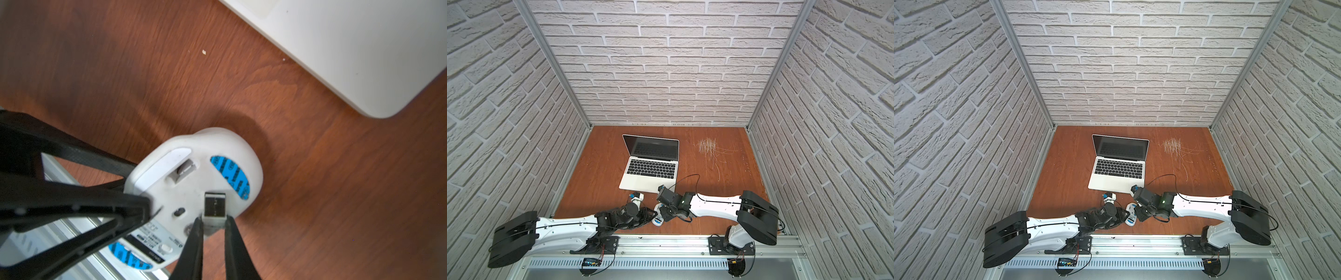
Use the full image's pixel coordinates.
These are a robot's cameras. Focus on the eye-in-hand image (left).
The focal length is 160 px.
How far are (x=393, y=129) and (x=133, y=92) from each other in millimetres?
185

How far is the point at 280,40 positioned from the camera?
9.5 centimetres

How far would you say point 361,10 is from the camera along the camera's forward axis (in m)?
0.08

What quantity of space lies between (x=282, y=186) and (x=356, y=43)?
0.09 m

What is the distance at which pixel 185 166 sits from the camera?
3.66 inches

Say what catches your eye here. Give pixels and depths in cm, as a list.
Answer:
- white mouse [218, 144]: 8.9 cm

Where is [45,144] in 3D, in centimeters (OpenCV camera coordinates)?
(-9.2, 0.3, 8.5)

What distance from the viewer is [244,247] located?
0.07 metres

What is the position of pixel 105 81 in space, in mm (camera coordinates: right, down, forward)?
(-100, -48, 142)

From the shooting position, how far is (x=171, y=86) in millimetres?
126

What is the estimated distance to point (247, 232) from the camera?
0.12 m

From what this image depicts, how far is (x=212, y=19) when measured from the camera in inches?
4.46

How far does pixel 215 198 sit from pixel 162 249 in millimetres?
52

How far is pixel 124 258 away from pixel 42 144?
0.273 ft

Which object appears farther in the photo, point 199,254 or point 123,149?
point 123,149

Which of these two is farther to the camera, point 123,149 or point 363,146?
point 123,149

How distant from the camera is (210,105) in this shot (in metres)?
0.12

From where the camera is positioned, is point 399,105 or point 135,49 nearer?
point 399,105
